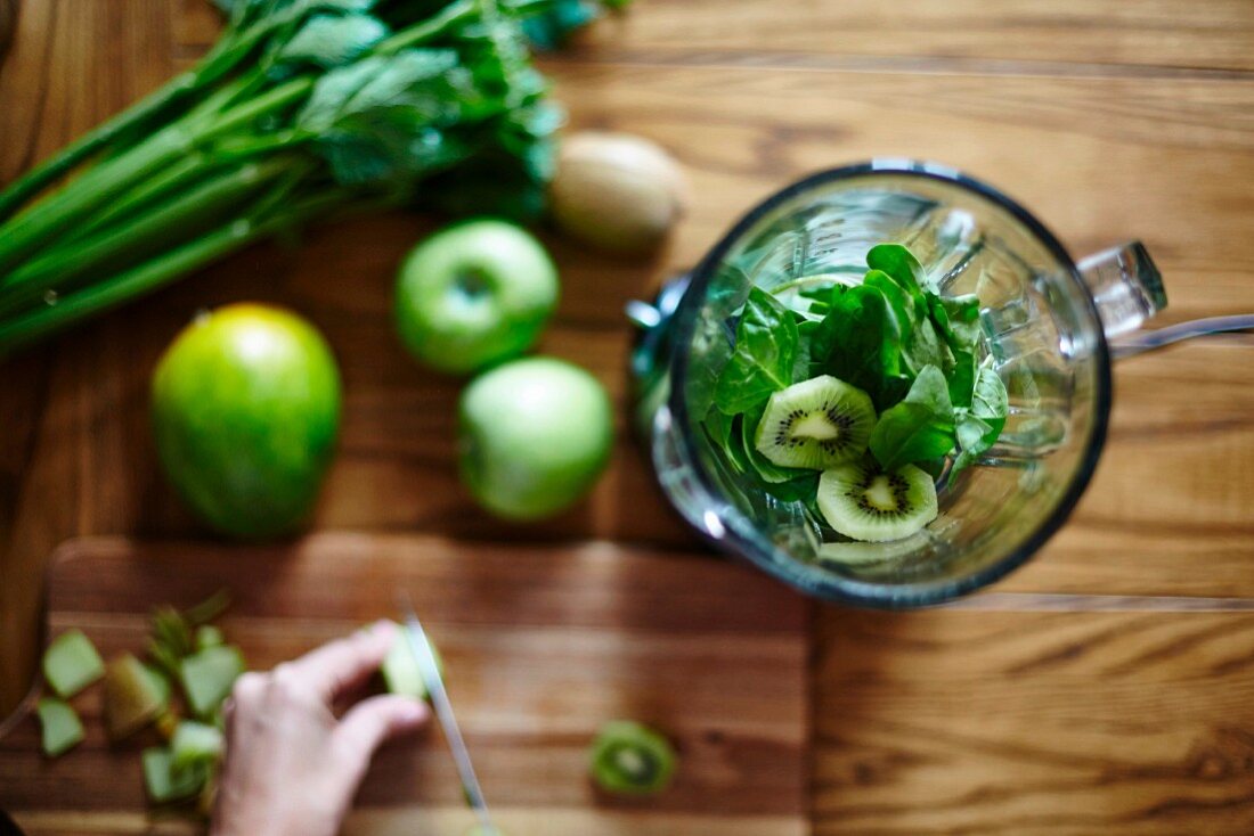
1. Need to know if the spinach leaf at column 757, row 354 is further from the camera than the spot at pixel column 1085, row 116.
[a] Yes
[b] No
b
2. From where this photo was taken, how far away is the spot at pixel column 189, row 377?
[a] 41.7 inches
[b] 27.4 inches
b
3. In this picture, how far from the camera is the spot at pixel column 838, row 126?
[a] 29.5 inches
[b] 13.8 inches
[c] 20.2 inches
a
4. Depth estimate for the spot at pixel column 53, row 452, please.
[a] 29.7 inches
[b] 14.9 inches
a
